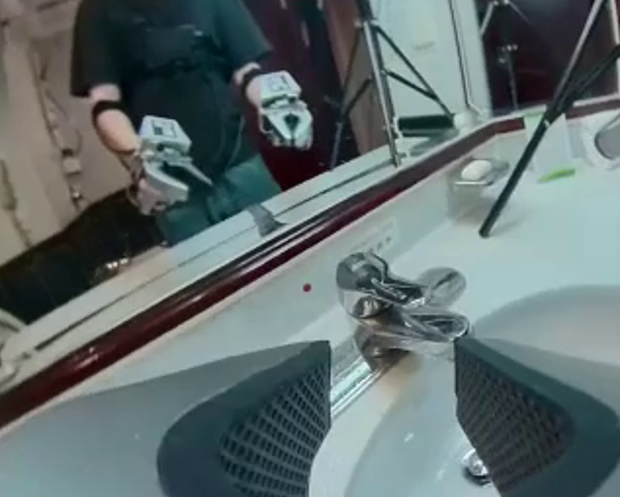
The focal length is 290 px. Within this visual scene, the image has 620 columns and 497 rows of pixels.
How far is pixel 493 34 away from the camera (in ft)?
1.896

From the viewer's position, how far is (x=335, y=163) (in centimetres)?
99.7

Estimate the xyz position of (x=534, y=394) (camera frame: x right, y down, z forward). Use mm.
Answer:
(59, 44, 65)

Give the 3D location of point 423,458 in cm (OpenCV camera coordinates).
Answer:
(8.0, 17.5, 20.9)

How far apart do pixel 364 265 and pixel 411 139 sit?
0.899 m

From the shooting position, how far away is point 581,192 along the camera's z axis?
0.372 m

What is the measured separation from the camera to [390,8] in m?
0.765

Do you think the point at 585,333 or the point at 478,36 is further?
the point at 478,36

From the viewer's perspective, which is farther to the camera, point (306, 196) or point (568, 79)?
point (306, 196)

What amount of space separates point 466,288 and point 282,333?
232 mm

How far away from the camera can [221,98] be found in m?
0.762

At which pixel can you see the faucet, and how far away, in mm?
[401,302], 262 mm

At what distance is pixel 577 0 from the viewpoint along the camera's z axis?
37.1 cm

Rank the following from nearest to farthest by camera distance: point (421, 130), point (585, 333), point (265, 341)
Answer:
point (585, 333), point (265, 341), point (421, 130)

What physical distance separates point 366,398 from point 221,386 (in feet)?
0.757

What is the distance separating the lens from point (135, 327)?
0.292m

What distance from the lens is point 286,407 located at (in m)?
0.091

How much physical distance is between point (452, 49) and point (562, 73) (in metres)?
0.341
